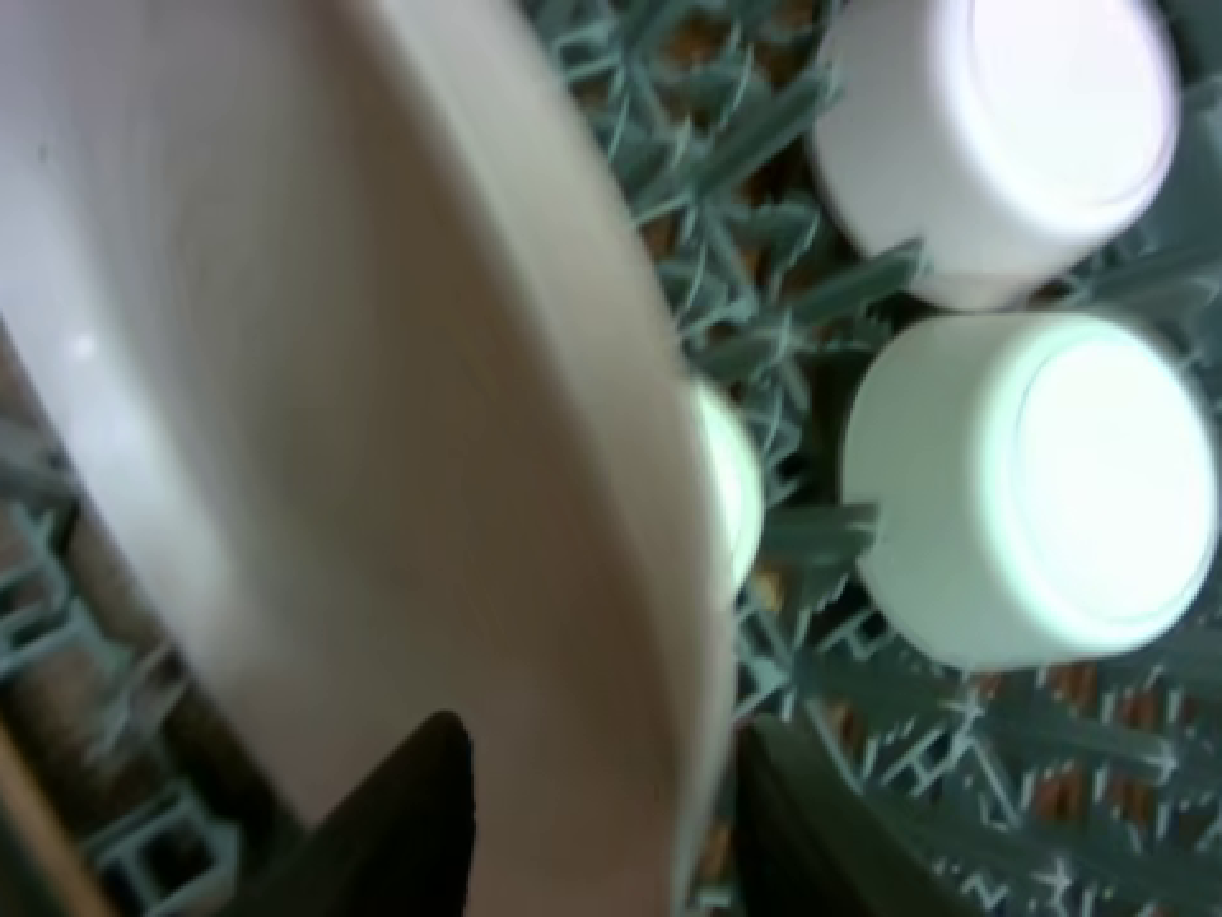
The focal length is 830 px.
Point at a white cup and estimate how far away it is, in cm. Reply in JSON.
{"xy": [996, 131], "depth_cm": 21.2}
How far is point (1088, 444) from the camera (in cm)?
21.4
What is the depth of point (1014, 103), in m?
0.214
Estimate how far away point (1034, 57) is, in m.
0.219
